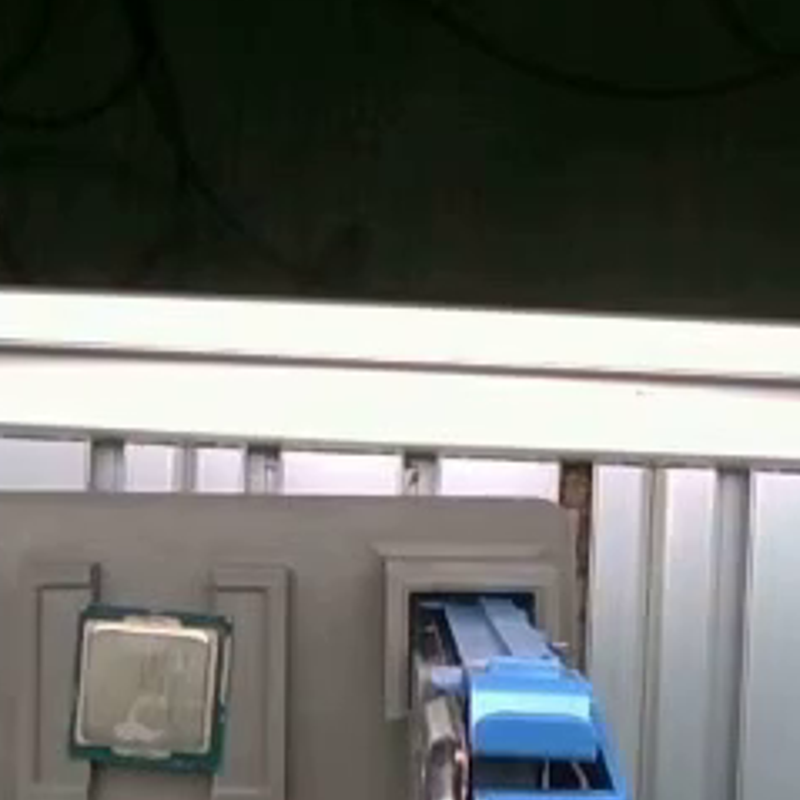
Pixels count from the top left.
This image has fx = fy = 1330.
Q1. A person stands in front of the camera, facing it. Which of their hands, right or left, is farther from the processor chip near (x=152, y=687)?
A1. left

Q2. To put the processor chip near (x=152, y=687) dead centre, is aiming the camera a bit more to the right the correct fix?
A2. no

